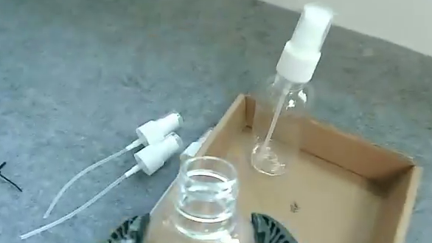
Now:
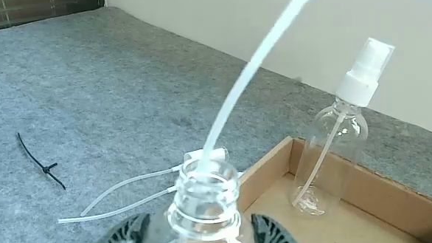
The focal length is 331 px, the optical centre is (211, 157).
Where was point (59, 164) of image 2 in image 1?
[8, 161]
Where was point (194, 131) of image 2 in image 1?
[144, 90]
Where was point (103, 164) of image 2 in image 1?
[55, 152]
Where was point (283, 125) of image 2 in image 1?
[239, 65]
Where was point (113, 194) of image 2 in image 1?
[72, 187]
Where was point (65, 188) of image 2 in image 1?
[21, 190]
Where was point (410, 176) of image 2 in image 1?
[371, 106]
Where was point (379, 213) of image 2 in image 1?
[336, 161]
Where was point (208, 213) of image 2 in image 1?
moved
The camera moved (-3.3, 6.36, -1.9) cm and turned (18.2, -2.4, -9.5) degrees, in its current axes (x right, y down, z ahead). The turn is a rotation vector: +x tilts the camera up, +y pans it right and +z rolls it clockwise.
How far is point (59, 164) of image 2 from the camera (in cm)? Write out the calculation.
In image 1: (8, 161)
Lens distortion: small
Without the rotation = (8, 161) rotated by (-18.2, 2.4, 9.5) degrees = (13, 234)
Shift in y = 234 - 164 = 70 px
Pixels from centre = 234 - 157 = 77 px
Depth = (focal length · move down - pixels from centre · move ahead) / shift = (331 · 6.36 - 77 · (-1.9)) / 70 = (2105.16 - (-146.3)) / 70 = 2251.46 / 70 = 32.2 cm
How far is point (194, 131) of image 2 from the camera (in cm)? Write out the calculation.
In image 1: (144, 90)
Lens distortion: small
Without the rotation = (144, 90) rotated by (-18.2, 2.4, 9.5) degrees = (162, 187)
Shift in y = 187 - 131 = 56 px
Pixels from centre = 187 - 157 = 30 px
Depth = (focal length · move down - pixels from centre · move ahead) / shift = (331 · 6.36 - 30 · (-1.9)) / 56 = (2105.16 - (-57)) / 56 = 2162.16 / 56 = 38.6 cm
